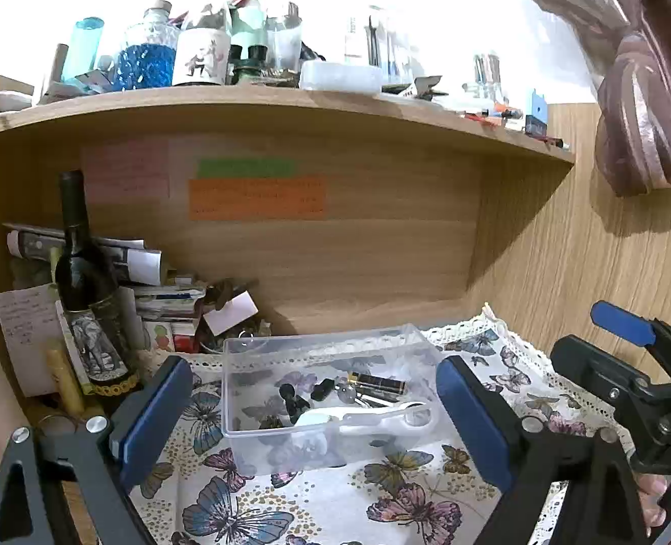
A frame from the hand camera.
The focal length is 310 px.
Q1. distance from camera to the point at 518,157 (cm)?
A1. 41.3 cm

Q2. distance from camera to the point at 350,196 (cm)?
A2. 48.2 cm

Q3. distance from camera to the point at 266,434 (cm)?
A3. 22.9 cm

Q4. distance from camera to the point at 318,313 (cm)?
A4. 52.9 cm

